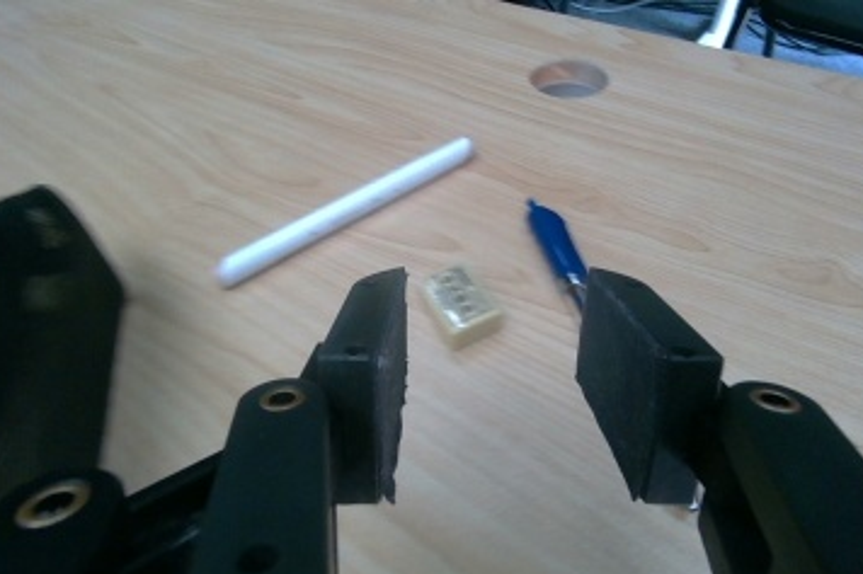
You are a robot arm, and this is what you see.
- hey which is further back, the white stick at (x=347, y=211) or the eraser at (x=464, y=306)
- The white stick.
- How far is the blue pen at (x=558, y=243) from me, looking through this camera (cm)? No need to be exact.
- 23 centimeters.
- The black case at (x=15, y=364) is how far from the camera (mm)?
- 141 millimeters.
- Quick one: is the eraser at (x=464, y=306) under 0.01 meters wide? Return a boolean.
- False
